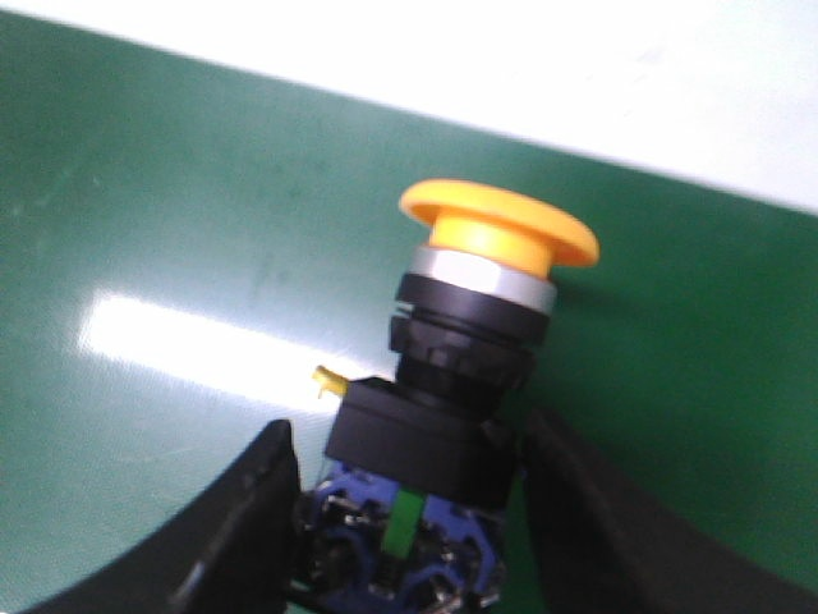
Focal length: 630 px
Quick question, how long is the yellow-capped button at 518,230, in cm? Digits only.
3.9
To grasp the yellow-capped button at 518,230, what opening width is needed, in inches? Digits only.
0.5
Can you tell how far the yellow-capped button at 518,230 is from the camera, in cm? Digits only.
11.3
